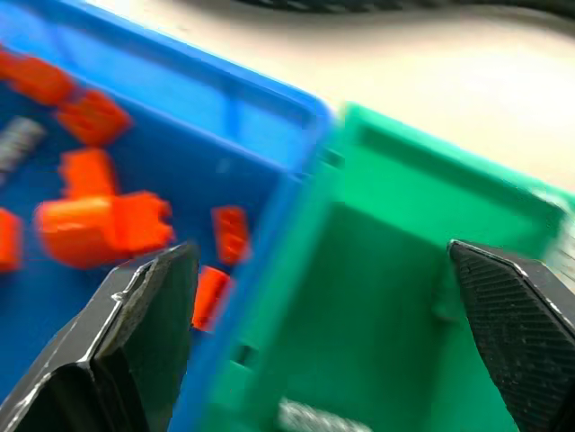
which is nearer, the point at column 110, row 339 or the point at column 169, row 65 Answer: the point at column 110, row 339
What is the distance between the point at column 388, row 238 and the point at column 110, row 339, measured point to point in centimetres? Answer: 16.9 cm
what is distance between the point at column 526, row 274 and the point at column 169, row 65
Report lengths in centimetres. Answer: 17.8 cm
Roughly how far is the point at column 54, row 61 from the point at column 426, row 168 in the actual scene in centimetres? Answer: 22.5 cm
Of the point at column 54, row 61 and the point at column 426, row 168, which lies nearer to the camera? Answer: the point at column 426, row 168
